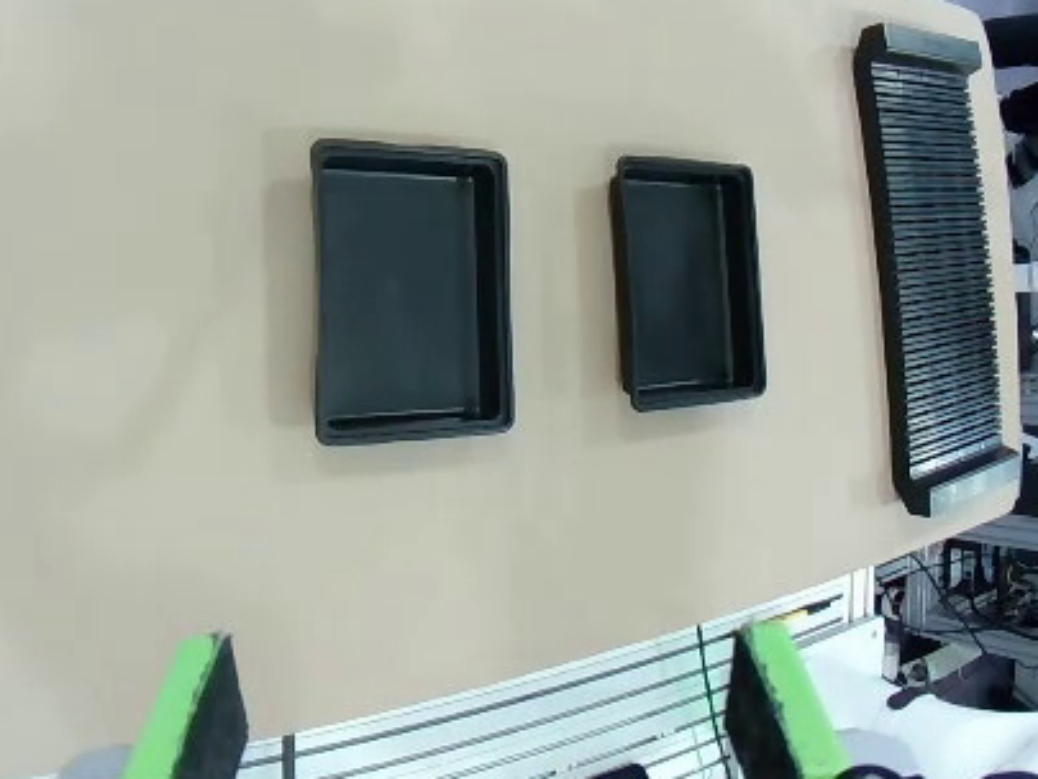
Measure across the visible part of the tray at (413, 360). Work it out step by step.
Real span ≈ 12.7 cm
Edge pixels: (320, 293), (509, 291)
Span in pixels = sqrt((509 - 320)^2 + (293 - 291)^2) = 189 px
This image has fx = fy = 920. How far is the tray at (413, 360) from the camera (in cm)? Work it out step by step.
Depth = focal length * real span / span in pixels = 920 * 12.7 / 189 = 61.8 cm
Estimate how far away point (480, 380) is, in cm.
64.0
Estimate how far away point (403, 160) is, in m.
0.590
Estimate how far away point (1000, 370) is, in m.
0.946
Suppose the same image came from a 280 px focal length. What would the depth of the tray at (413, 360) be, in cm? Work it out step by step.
Depth = focal length * real span / span in pixels = 280 * 12.7 / 189 = 18.8 cm
